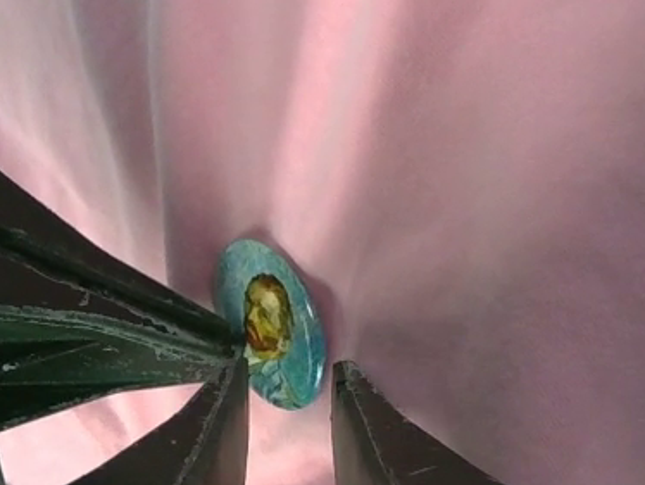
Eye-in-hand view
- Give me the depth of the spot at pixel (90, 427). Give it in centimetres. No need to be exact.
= 23
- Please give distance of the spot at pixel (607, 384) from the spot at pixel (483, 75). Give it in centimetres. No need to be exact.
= 5
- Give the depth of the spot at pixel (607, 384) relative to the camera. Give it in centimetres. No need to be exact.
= 11
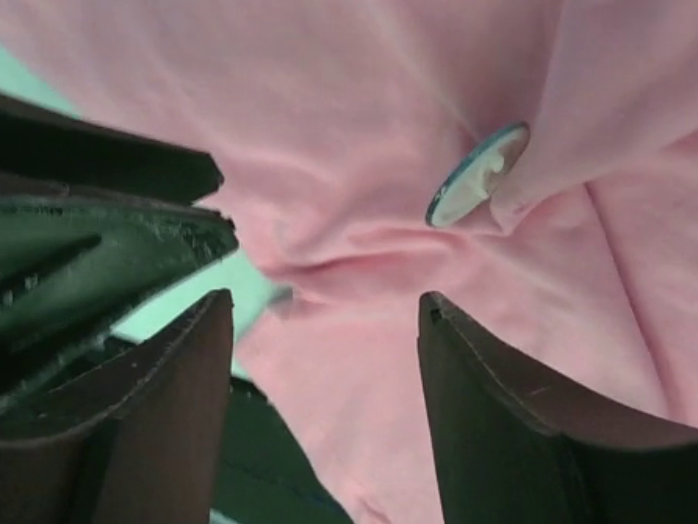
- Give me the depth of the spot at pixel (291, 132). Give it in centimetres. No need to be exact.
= 25
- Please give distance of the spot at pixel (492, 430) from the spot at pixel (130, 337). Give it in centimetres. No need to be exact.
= 35
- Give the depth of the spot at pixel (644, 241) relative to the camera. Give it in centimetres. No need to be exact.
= 19
